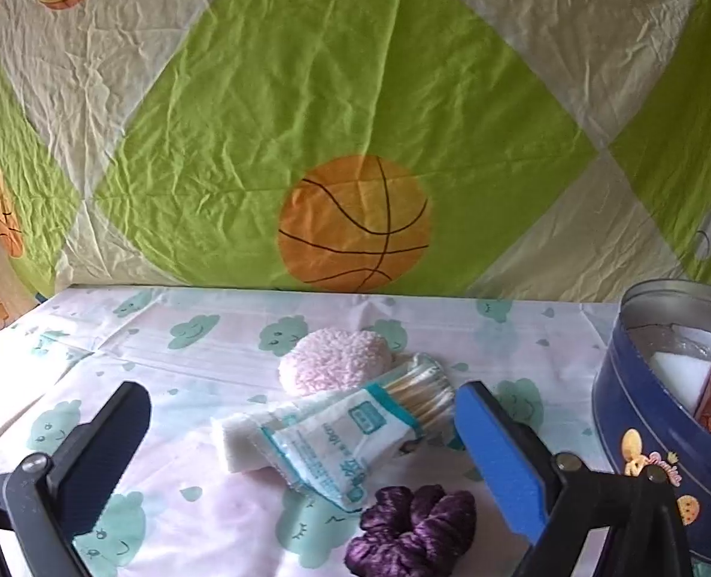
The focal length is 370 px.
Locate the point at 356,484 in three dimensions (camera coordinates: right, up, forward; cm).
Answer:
(0.3, -9.3, 15.7)

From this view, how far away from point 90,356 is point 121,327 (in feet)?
0.195

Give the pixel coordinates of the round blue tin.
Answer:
(671,446)

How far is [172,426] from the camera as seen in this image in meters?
0.219

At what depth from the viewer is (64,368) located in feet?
0.867

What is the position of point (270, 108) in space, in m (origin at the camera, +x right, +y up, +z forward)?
(-0.070, 0.159, 0.287)

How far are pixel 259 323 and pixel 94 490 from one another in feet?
0.975

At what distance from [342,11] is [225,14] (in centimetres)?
10.7

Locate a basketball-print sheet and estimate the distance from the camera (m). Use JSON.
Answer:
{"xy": [312, 81], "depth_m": 0.274}

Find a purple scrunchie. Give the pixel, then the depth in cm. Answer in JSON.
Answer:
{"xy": [411, 539], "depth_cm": 13.1}

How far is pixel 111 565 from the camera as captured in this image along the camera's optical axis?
115 millimetres

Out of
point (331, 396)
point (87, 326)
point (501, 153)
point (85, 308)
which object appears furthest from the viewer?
point (85, 308)

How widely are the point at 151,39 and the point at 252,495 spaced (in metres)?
0.400

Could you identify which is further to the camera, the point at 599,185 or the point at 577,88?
the point at 599,185

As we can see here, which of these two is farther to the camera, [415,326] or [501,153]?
[415,326]

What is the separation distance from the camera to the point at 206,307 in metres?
0.386

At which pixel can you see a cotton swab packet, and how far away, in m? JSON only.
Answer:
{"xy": [372, 422], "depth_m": 0.179}

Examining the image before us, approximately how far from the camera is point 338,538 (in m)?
0.153

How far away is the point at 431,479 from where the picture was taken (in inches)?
7.37

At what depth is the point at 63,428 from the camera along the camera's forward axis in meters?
0.198

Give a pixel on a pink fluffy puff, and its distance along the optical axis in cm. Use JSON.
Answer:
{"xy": [336, 368], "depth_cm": 23.4}

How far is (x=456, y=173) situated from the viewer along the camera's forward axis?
0.997 ft
